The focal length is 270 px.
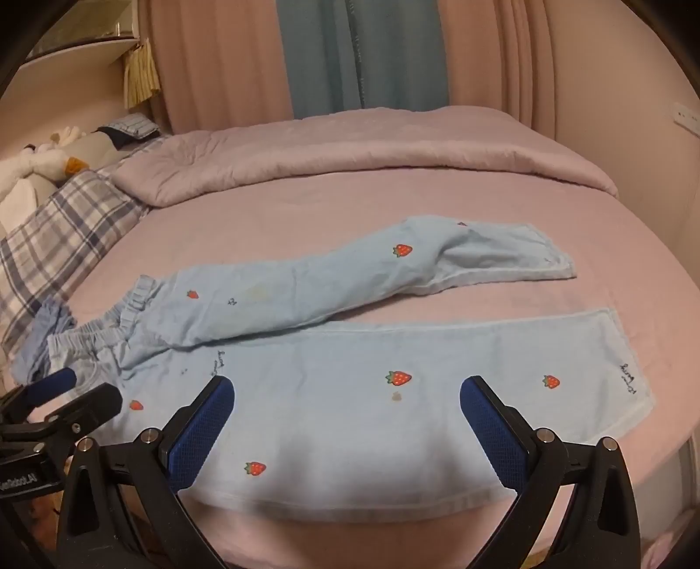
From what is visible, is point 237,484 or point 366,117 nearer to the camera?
point 237,484

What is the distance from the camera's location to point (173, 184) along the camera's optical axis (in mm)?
691

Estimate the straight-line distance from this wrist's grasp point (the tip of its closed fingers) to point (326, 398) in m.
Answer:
0.10

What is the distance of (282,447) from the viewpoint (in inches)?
7.32

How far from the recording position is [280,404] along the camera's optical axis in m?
0.22

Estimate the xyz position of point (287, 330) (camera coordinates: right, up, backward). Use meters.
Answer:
(-0.065, -0.030, -0.276)

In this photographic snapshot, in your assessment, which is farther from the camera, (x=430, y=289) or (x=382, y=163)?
(x=382, y=163)

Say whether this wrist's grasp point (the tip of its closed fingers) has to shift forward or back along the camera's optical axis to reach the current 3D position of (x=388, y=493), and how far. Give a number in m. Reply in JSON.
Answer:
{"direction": "forward", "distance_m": 0.023}

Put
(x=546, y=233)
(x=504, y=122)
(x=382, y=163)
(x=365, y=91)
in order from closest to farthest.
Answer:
1. (x=546, y=233)
2. (x=382, y=163)
3. (x=504, y=122)
4. (x=365, y=91)

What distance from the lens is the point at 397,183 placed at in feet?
1.79

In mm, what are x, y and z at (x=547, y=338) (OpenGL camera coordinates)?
(204, -38, -222)

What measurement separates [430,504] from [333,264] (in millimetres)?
232

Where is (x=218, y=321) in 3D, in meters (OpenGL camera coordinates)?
(-0.136, -0.021, -0.258)

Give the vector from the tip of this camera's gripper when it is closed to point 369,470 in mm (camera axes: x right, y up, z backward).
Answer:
(13, -85, -38)

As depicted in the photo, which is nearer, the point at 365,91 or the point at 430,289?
the point at 430,289

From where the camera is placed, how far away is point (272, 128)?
1033 mm

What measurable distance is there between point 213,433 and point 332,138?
840 mm

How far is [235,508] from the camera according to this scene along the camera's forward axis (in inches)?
5.75

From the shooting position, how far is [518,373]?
0.666 ft

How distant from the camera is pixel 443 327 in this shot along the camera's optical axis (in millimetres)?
254

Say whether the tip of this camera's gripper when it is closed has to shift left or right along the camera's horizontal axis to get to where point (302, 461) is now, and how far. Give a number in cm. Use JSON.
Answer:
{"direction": "left", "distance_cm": 3.7}

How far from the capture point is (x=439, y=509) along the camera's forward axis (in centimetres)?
13.6

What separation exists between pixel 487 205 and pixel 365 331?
370 millimetres

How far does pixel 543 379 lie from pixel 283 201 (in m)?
0.56

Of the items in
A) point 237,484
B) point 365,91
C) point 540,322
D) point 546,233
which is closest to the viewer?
point 237,484

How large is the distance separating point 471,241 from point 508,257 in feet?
0.17

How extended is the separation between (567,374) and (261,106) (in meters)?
1.59
